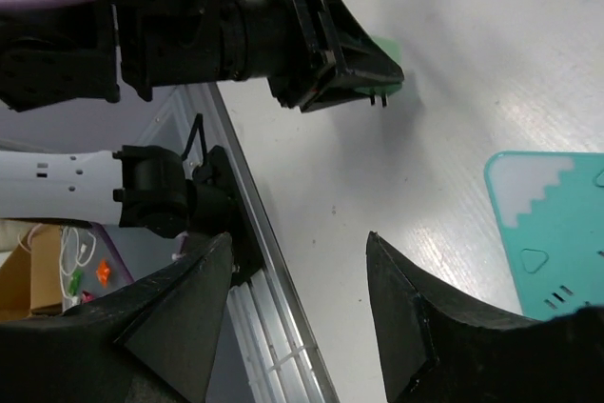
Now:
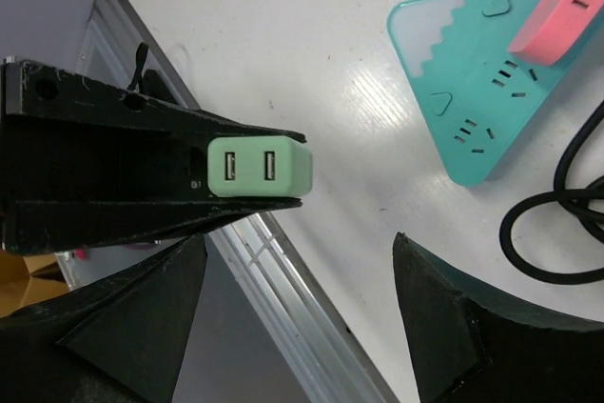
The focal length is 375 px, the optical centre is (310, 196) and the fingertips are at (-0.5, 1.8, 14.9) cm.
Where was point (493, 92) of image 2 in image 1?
[597, 264]
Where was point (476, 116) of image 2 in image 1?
[573, 284]
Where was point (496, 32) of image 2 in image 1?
out of view
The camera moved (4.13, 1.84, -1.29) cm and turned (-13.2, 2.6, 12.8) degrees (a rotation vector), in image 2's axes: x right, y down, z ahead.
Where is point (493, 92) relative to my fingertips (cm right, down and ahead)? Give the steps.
Match in image 1: (597, 264)
Lens distortion: small
With the camera's turn undone = (597, 264) rotated by (13.2, -2.6, -12.8) degrees = (570, 115)
Shift in x = 570 − 493 = 77 px
Pixels from centre = 570 − 310 = 260 px
Depth = (focal length × move right − pixels from centre × move ahead) ÷ shift = (375 × 4.13 − 260 × (-1.29)) ÷ 77 = (1548.75 − (-335.4)) ÷ 77 = 1884.15 ÷ 77 = 24.5 cm
Right of the camera = (x − centre x) × depth ÷ focal length = (493 − 310) × 24.5 ÷ 375 = 12.0 cm
Down from the camera = (y − centre y) × depth ÷ focal length = (92 − 196) × 24.5 ÷ 375 = -6.8 cm
From the fingertips = (right, down, depth) − fingertips = (12.0, -6.8, 24.5) − (-0.5, 1.8, 14.9) = (12.5, -8.6, 9.6) cm
Would the fingertips close on that exact spot? no
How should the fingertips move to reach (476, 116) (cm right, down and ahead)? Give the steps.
Match in image 1: (573, 284)
Lens distortion: small
With the camera's turn undone = (573, 284) rotated by (13.2, -2.6, -12.8) degrees = (549, 140)
Shift in x = 549 − 476 = 73 px
Pixels from centre = 549 − 310 = 239 px
Depth = (focal length × move right − pixels from centre × move ahead) ÷ shift = (375 × 4.13 − 239 × (-1.29)) ÷ 73 = (1548.75 − (-308.31)) ÷ 73 = 1857.06 ÷ 73 = 25.4 cm
Right of the camera = (x − centre x) × depth ÷ focal length = (476 − 310) × 25.4 ÷ 375 = 11.2 cm
Down from the camera = (y − centre y) × depth ÷ focal length = (116 − 196) × 25.4 ÷ 375 = -5.4 cm
From the fingertips = (right, down, depth) − fingertips = (11.2, -5.4, 25.4) − (-0.5, 1.8, 14.9) = (11.7, -7.2, 10.5) cm
Would the fingertips close on that exact spot? no
